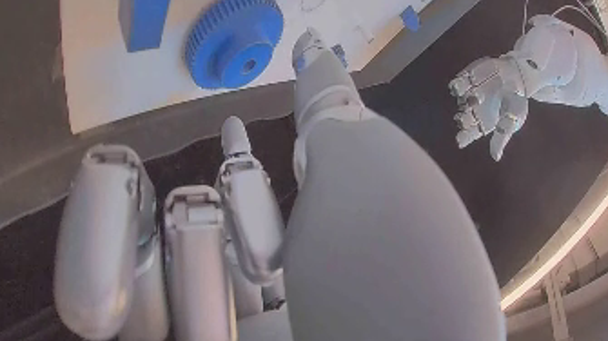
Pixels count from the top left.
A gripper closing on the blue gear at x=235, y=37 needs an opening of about 6 cm.
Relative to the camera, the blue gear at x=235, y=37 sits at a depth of 12 cm.
